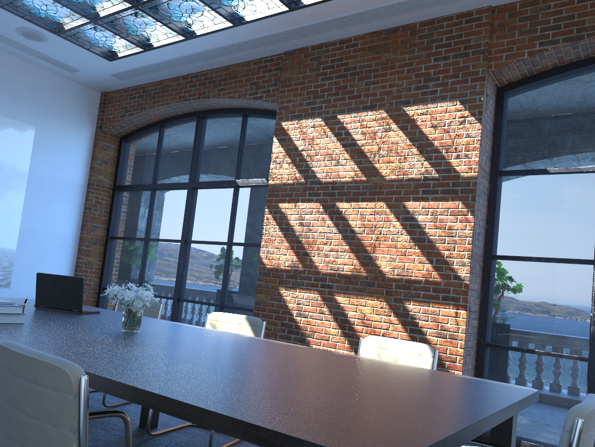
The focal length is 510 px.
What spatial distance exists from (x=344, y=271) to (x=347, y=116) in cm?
167

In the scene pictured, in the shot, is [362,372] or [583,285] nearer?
[362,372]

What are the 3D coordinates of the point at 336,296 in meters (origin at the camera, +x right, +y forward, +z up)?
(0.41, 5.33, -0.54)

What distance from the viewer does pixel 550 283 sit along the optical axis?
4.63m

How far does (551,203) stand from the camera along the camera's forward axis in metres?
4.72

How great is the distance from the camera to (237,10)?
543 cm

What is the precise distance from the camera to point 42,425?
137 cm

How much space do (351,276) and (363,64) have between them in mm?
2276

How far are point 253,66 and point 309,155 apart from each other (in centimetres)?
161

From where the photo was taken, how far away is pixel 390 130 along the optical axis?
5.23 metres

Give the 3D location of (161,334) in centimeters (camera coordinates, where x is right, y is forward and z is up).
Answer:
(-84, 319, -56)

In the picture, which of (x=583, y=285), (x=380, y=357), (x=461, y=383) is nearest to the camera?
(x=461, y=383)

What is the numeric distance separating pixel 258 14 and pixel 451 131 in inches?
93.7

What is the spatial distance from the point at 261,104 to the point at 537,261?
377 centimetres

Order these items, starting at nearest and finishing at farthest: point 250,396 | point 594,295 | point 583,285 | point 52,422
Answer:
1. point 52,422
2. point 250,396
3. point 594,295
4. point 583,285

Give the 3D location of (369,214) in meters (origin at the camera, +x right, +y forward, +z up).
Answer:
(0.73, 5.24, 0.30)

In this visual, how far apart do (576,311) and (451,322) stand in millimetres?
1066

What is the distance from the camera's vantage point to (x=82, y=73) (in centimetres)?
760

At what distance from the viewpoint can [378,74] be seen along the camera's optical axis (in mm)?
5405

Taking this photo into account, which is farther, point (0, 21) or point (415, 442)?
point (0, 21)

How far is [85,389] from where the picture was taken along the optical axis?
130cm

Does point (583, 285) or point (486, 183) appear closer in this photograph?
point (583, 285)

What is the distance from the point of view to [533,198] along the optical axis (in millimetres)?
4818
